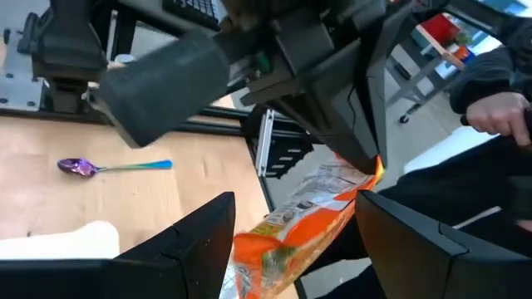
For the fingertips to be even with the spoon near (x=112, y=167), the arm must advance 31.6cm.
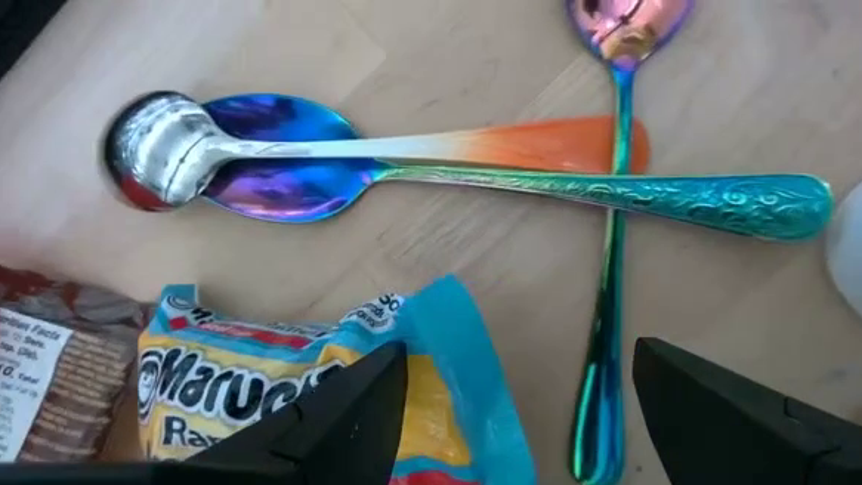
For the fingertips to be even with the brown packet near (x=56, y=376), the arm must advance 4.8cm.
